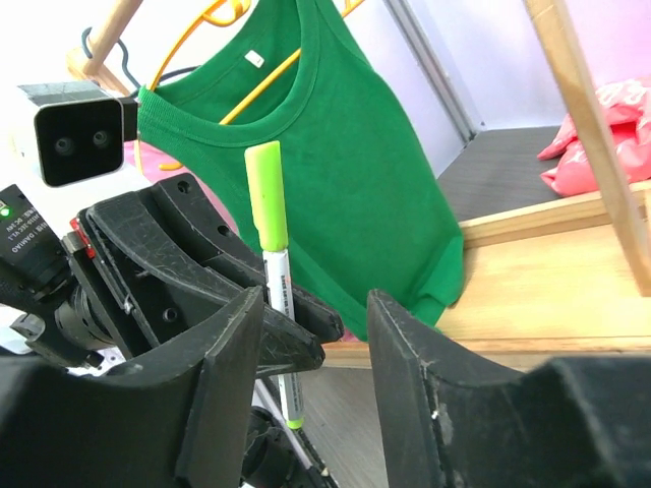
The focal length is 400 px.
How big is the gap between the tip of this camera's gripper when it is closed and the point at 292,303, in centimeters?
2.3

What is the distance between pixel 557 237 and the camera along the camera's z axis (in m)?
0.55

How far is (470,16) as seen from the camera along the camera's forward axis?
0.73 metres

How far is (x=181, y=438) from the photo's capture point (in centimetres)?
6.5

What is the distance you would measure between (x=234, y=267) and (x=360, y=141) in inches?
13.36

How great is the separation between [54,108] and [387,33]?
2.635 ft

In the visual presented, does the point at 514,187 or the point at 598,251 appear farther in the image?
the point at 514,187

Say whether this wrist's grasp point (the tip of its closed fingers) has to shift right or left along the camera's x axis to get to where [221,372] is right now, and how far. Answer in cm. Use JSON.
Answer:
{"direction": "left", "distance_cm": 2.0}

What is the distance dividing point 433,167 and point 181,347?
94.7 centimetres

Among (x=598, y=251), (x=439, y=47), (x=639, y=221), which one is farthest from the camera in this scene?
(x=439, y=47)

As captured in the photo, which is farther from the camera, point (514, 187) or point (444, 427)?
point (514, 187)

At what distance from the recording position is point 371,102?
48.7 cm

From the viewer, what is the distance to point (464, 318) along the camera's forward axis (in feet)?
1.83

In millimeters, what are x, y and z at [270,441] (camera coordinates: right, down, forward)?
(-66, 256, 527)

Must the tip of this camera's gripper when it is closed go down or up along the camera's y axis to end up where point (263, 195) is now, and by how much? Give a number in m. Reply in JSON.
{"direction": "up", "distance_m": 0.037}

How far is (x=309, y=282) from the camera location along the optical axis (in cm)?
48.7

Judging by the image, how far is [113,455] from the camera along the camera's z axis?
5.0 cm

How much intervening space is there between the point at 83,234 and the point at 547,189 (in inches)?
26.09

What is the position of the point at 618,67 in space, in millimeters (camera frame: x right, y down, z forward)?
(464, -281, 615)

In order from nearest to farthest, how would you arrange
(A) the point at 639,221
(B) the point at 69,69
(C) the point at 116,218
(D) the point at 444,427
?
(D) the point at 444,427
(C) the point at 116,218
(A) the point at 639,221
(B) the point at 69,69

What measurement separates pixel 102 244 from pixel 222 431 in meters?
0.13

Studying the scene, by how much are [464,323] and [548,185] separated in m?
0.27

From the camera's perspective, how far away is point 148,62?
2.144ft

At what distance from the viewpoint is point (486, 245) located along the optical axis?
0.62 m

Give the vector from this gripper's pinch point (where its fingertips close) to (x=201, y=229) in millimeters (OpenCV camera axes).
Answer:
(-57, -28, 51)

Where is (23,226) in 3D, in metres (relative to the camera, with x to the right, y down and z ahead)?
(-0.170, -0.013, 0.227)

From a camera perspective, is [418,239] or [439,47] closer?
[418,239]
